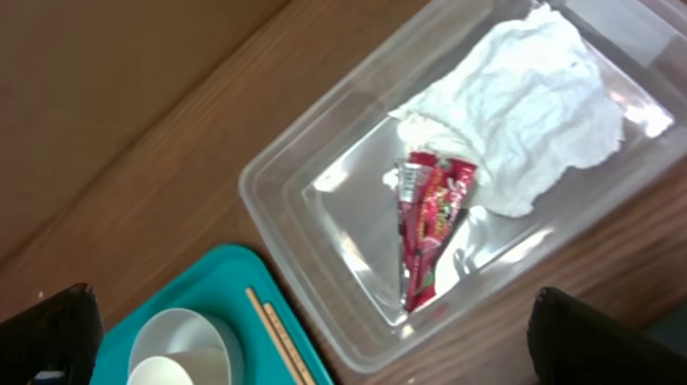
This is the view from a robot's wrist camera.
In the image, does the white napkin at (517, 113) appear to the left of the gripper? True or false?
False
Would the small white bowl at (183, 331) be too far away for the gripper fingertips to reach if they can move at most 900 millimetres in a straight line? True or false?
False
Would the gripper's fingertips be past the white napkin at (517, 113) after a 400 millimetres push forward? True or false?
True
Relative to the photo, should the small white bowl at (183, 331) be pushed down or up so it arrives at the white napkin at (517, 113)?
Up
